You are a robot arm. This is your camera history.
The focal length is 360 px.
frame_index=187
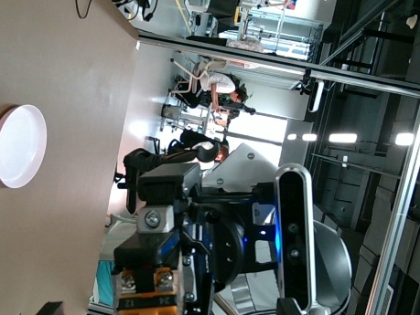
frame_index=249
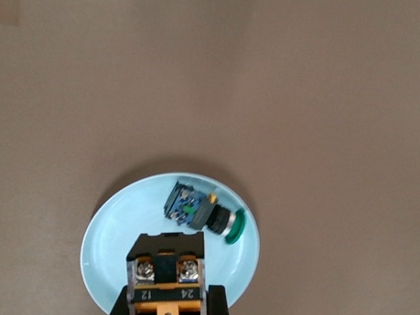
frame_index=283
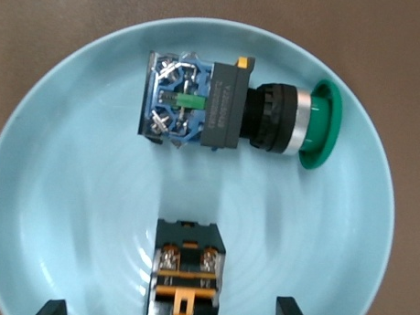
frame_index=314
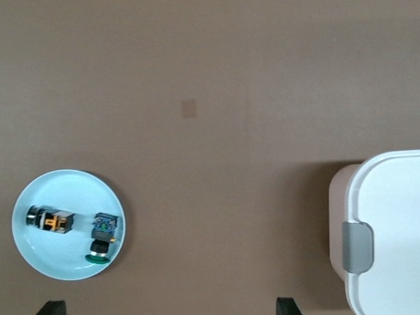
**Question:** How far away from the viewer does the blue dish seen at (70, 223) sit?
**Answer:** 566 millimetres

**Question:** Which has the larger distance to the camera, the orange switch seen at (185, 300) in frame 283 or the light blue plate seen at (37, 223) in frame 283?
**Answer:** The light blue plate

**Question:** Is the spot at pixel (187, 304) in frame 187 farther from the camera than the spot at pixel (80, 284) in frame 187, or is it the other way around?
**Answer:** The spot at pixel (80, 284) in frame 187

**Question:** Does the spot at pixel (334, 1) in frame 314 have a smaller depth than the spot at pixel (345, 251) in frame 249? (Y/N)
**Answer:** N

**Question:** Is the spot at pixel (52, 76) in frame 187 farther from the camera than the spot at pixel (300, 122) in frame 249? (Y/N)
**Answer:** Y

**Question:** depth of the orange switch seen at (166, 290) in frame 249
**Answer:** 131 millimetres

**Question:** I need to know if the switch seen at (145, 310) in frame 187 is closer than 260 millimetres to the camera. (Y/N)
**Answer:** Y

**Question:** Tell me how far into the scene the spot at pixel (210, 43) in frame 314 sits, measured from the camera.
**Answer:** 588 millimetres

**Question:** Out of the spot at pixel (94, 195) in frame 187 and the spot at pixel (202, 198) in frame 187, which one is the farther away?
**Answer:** The spot at pixel (94, 195) in frame 187

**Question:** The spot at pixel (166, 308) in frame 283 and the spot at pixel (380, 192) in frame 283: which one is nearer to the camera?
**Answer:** The spot at pixel (166, 308) in frame 283

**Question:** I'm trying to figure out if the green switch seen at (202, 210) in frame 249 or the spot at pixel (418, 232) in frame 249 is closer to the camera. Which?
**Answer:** The green switch seen at (202, 210) in frame 249

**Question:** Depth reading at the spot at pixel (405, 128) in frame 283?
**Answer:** 184 millimetres

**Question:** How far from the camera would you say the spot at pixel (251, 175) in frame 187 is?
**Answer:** 304 millimetres

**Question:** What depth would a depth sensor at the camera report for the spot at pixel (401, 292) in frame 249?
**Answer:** 467 millimetres

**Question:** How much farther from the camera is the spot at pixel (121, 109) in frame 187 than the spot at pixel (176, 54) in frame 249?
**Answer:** 1147 millimetres

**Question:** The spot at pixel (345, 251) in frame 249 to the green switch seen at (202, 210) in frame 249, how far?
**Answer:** 203 millimetres

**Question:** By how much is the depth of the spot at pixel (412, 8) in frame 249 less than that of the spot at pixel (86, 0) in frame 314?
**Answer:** 207 millimetres

